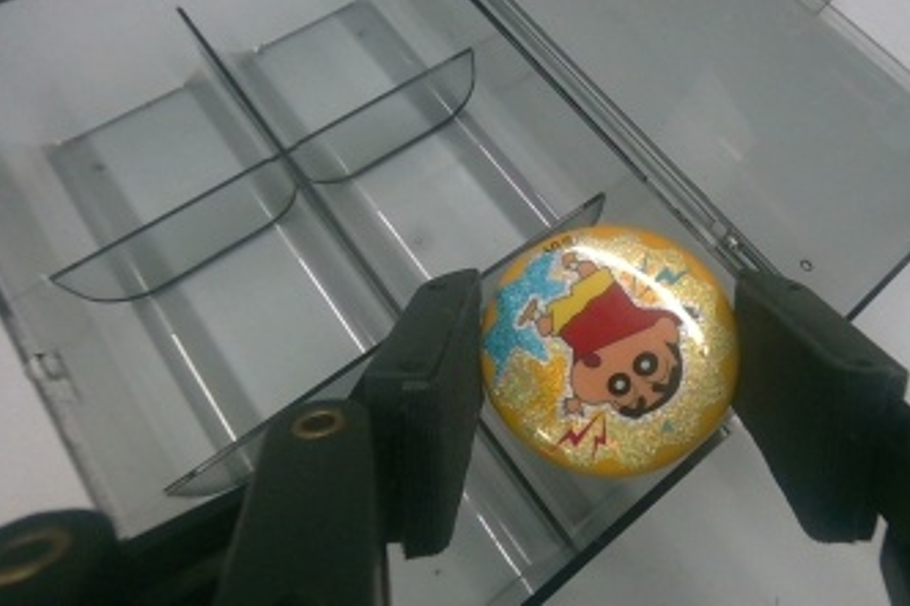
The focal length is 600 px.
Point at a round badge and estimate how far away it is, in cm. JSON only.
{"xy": [607, 333], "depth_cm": 8.4}
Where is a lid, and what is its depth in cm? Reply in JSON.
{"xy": [744, 94], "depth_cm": 20.2}
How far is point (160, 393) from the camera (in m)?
0.152
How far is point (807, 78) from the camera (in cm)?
20.7
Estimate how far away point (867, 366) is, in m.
0.067
